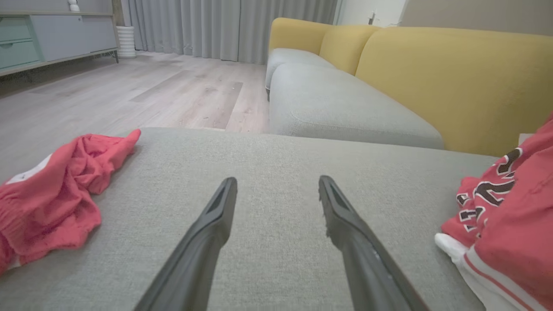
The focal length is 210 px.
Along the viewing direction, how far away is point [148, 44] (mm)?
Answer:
Estimated at 3280 mm.
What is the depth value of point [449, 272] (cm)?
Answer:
Point [449, 272] sits about 20.6 cm away.
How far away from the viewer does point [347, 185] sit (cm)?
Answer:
30.3 cm, roughly.
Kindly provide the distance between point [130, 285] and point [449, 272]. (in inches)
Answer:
It's about 11.8 in.
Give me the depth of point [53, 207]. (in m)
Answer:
About 0.185 m.
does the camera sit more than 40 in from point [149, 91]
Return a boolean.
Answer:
True
